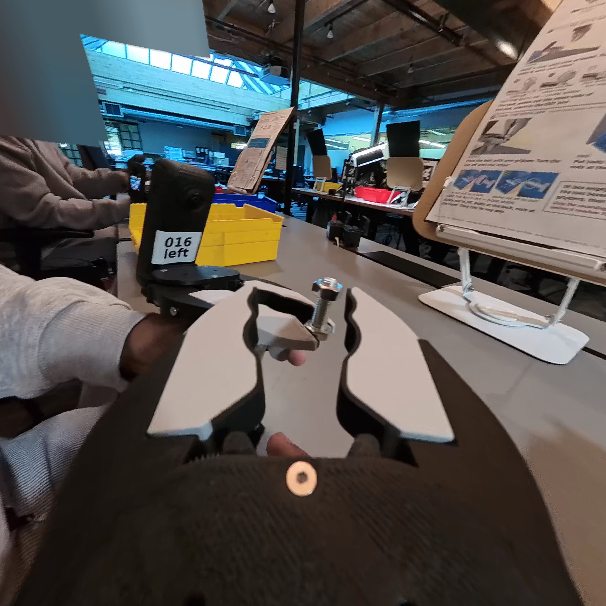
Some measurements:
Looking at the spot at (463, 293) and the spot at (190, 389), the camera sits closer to the spot at (190, 389).
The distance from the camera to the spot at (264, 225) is 0.559 m.
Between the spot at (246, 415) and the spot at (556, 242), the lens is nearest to the spot at (246, 415).
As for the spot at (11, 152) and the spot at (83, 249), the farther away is the spot at (83, 249).
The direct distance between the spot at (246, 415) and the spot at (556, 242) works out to 0.424 m.
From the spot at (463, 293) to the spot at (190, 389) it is 0.568 m.
